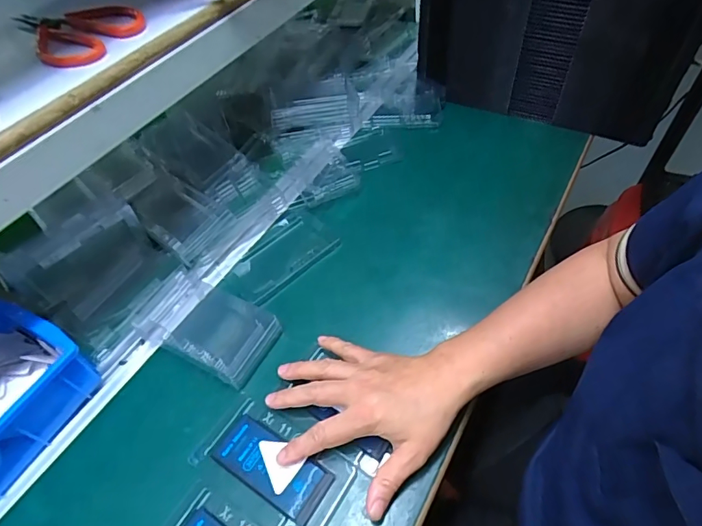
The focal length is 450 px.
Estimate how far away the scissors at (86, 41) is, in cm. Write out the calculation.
Opposite edges: (21, 29), (144, 15)
True size across the view ≈ 10.9 cm
Size in the image = √((144 − 21)² + (29 − 15)²) = 124 px
Depth = focal length × true size ÷ size in the image = 450 × 10.9 ÷ 124 = 39.6 cm
